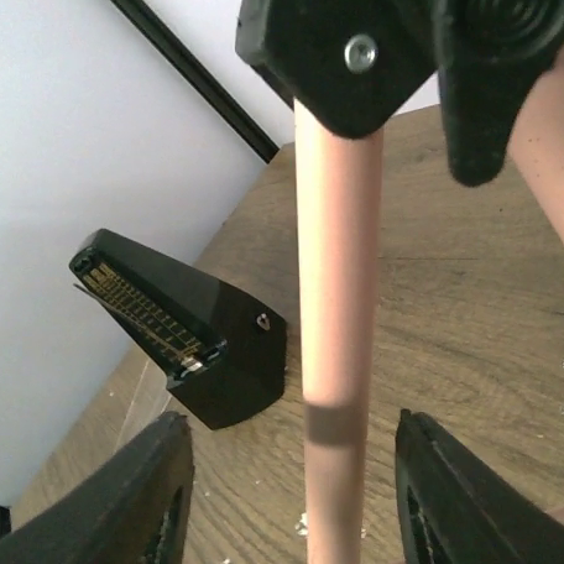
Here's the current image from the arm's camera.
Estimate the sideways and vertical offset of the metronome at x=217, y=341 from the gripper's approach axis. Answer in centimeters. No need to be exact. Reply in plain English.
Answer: Aligning the claw with the metronome at x=217, y=341 in gripper coordinates takes 6cm left and 16cm down.
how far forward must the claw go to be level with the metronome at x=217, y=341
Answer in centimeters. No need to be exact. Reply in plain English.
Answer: Counting only the direction the gripper points, the metronome at x=217, y=341 is ahead of the jaw tips by 27cm.
